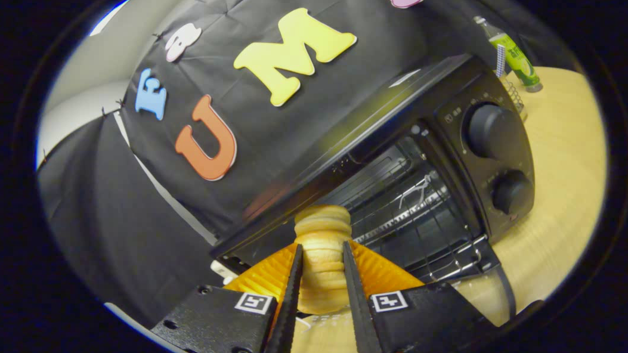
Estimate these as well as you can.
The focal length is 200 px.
<question>Estimate how far from the lens the orange corrugated plate at <381, 272> is.</question>
<answer>9.3 cm.</answer>
<question>Estimate how far from the lens pixel <448, 267> is.</question>
<answer>13.0 cm.</answer>
<question>Estimate how far from the lens pixel <279, 59> is.</question>
<answer>50.3 cm.</answer>
<question>Estimate how far from the lens pixel <271, 173> is.</question>
<answer>60.4 cm.</answer>
<question>Estimate how far from the lens pixel <260, 68> is.</question>
<answer>52.8 cm.</answer>
<question>Estimate how far from the lens pixel <461, 120> is.</question>
<answer>7.4 cm.</answer>
